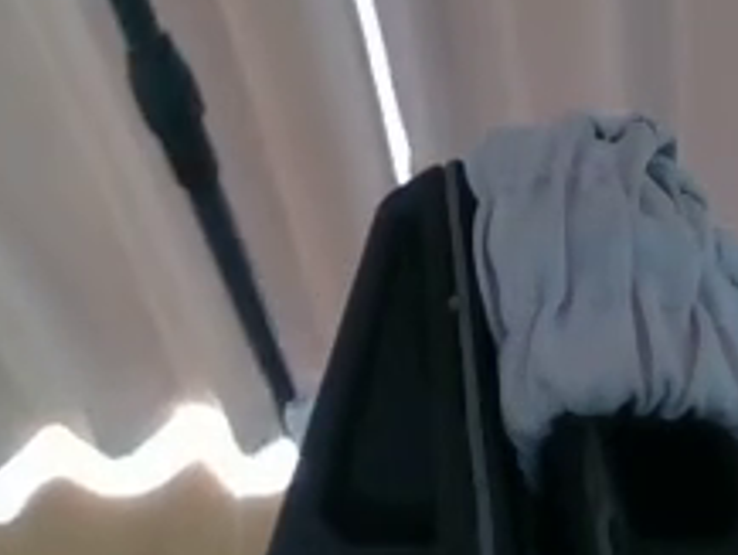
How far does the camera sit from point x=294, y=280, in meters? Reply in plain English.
Measured from the camera, point x=294, y=280 is 1.158 meters away.
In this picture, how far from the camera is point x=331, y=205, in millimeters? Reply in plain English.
From where the picture was taken, point x=331, y=205 is about 1074 millimeters away.
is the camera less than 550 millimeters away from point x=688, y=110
No
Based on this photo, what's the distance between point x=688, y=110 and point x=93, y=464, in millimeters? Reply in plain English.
As the crow flies, point x=688, y=110 to point x=93, y=464 is 825 millimeters.
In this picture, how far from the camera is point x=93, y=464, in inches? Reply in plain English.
Point x=93, y=464 appears at a camera distance of 54.1 inches.
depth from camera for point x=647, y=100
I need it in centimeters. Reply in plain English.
Along the camera's viewing axis, point x=647, y=100 is 98.5 centimeters out.
